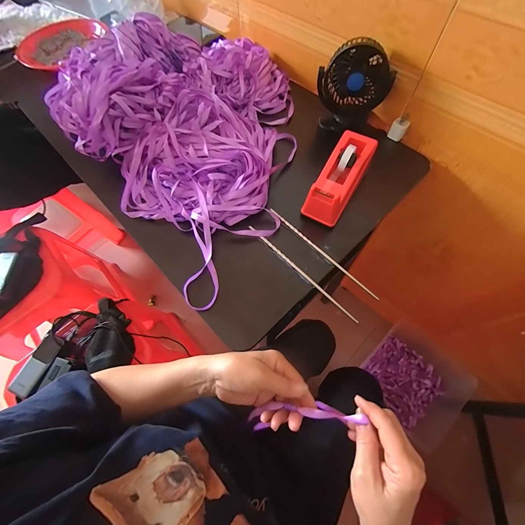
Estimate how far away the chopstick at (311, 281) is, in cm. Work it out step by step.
Edges: (260, 237), (358, 322)
Actual size ≈ 20.0 cm
Size in the image = √((358 - 260)² + (322 - 237)²) = 130 px
Focal length ≈ 260 px
Distance from the camera = focal length × actual size / size in the image = 260 × 20.0 / 130 = 40.0 cm
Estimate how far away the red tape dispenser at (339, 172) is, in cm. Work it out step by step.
Edges: (363, 135), (314, 220)
Actual size ≈ 16.1 cm
Size in the image = √((363 - 314)² + (220 - 135)²) = 98 px
Distance from the camera = focal length × actual size / size in the image = 260 × 16.1 / 98 = 42.7 cm
